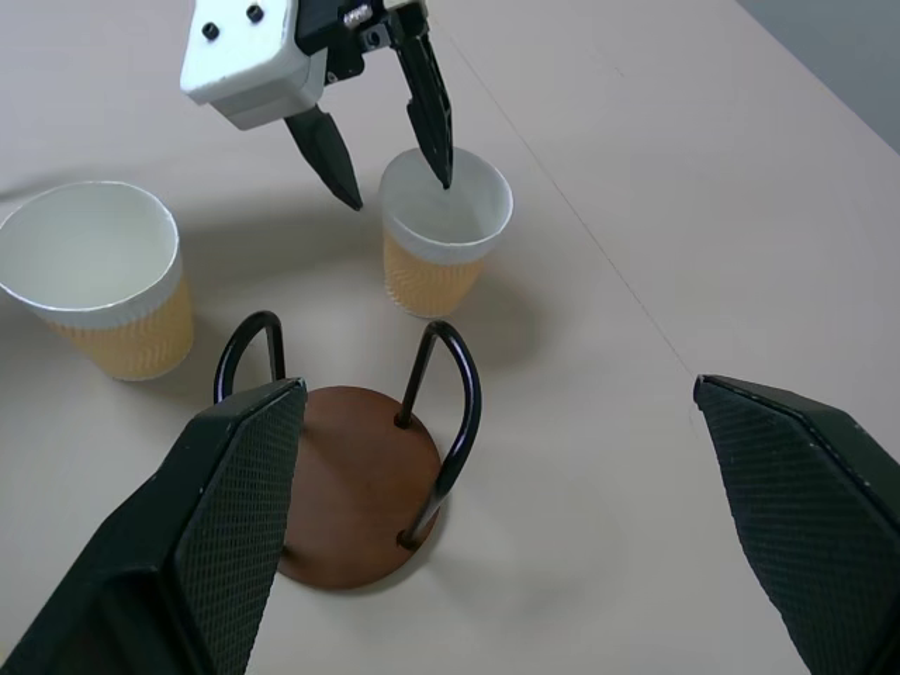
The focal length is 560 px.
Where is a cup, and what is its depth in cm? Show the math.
Position in the image: (89, 252)
Edge pixels: (75, 185), (110, 375)
Apparent size = √((110 - 75)² + (375 - 185)²) = 193 px
Physical size ≈ 9.3 cm
Depth = focal length · physical size / apparent size = 560 · 9.3 / 193 = 27.0 cm
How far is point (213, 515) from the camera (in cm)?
6.4
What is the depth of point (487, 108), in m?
0.45
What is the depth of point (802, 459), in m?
0.07
